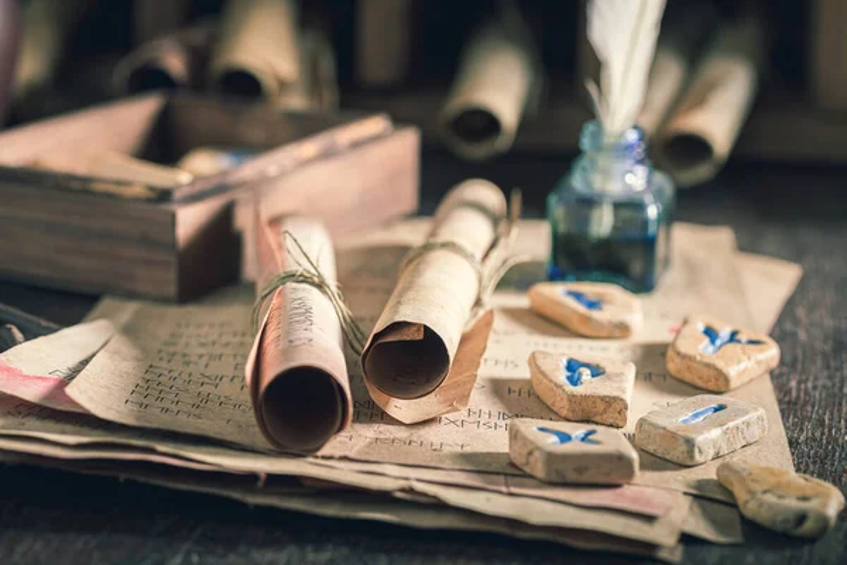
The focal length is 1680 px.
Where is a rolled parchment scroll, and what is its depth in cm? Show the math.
Location: (297, 341)
Edge pixels: (291, 216), (302, 451)
Size in pixels = √((302 - 291)² + (451 - 216)²) = 235 px
True size ≈ 7.3 cm
Depth = focal length · true size / size in pixels = 1680 · 7.3 / 235 = 52.2 cm
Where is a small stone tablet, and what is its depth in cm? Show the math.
Location: (700, 428)
Edge pixels: (635, 438), (767, 420)
Size in pixels = √((767 - 635)² + (438 - 420)²) = 133 px
True size ≈ 4.1 cm
Depth = focal length · true size / size in pixels = 1680 · 4.1 / 133 = 51.8 cm
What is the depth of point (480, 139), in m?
0.794
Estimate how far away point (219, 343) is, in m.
0.596
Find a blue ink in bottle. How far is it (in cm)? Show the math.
Location: (611, 213)
Edge pixels: (599, 123), (609, 281)
Size in pixels = √((609 - 599)² + (281 - 123)²) = 158 px
True size ≈ 6.2 cm
Depth = focal length · true size / size in pixels = 1680 · 6.2 / 158 = 65.9 cm
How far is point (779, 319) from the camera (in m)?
0.652
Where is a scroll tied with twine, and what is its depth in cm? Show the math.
Location: (441, 307)
Edge pixels: (398, 417), (489, 182)
Size in pixels = √((489 - 398)² + (417 - 182)²) = 252 px
True size ≈ 8.5 cm
Depth = focal length · true size / size in pixels = 1680 · 8.5 / 252 = 56.7 cm
